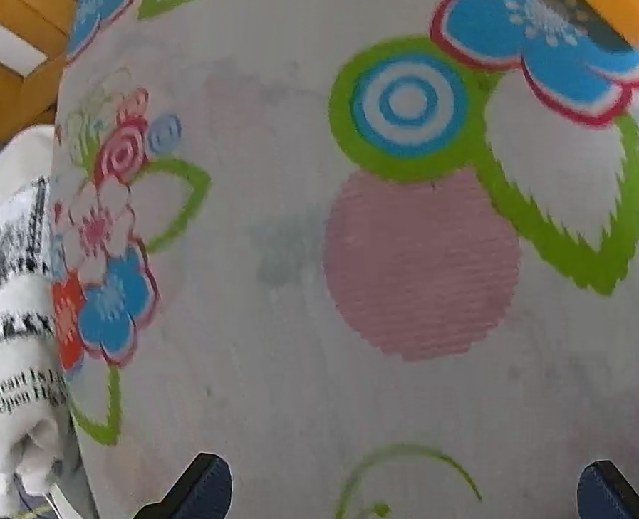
### Need to know if the surface at (593,104) is further from the camera than the surface at (180,493). (Y/N)
Y.

### Length of the straight line joining the surface at (255,70) and the surface at (180,493)? Measure in metres.
Approximately 0.141 meters.

### Seen from the camera, which is farther off, the surface at (255,70) or the surface at (634,452)?
I think the surface at (255,70).

### Estimate the camera's range to the surface at (217,108). Measure in metres.
0.156 meters, roughly.

